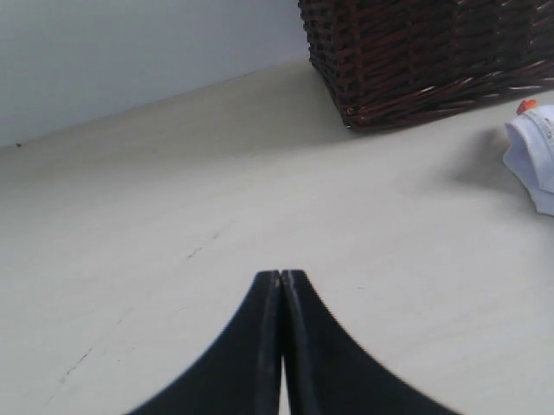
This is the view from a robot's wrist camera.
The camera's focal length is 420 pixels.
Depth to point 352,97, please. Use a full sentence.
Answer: The depth at point 352,97 is 428 mm.
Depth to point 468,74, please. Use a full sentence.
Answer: The depth at point 468,74 is 417 mm.
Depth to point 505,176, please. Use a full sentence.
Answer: The depth at point 505,176 is 357 mm.
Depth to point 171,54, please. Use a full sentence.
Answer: The depth at point 171,54 is 598 mm.
